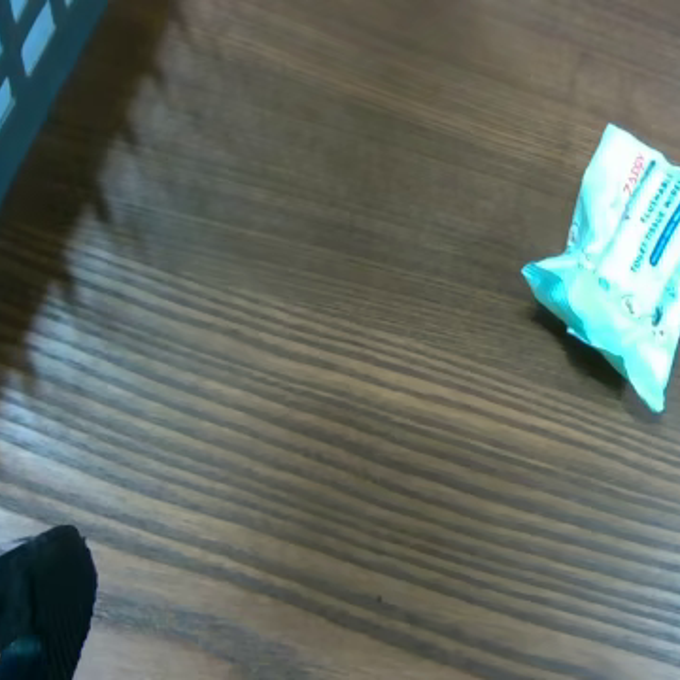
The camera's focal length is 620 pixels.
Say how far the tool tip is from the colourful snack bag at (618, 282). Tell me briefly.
From the fingertips, the distance to the colourful snack bag at (618, 282) comes to 19.5 centimeters.
